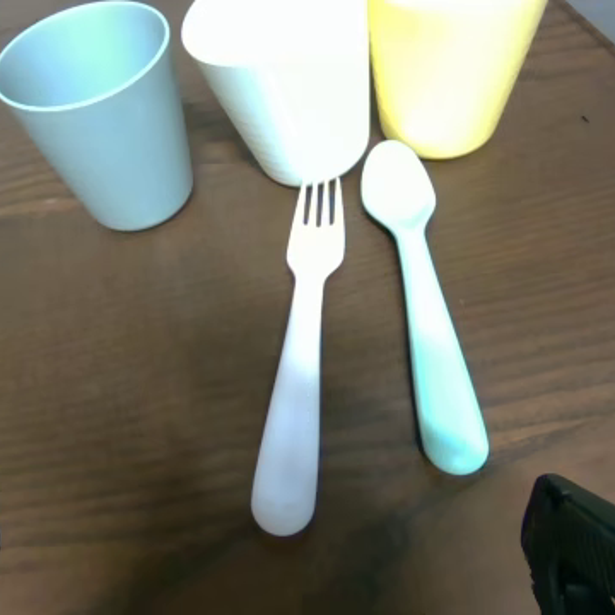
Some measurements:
- Measuring x from the photo's centre, increasing to the right, is the yellow cup's horizontal error negative or positive?
- positive
- Splitting the photo into two halves along a vertical line through the gripper, is the yellow cup found in the right or left part?
- right
